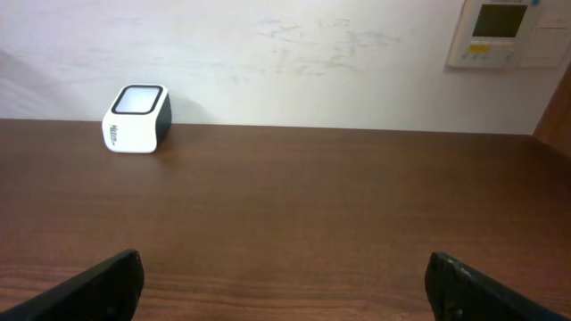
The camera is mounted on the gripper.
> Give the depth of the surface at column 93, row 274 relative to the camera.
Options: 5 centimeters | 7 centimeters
7 centimeters
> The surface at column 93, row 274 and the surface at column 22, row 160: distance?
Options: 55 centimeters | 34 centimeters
55 centimeters
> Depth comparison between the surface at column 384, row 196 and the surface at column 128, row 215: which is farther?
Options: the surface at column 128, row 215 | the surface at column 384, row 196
the surface at column 384, row 196
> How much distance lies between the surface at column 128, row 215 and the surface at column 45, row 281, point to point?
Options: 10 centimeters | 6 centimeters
10 centimeters
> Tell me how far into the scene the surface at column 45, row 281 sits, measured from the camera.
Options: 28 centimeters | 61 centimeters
28 centimeters
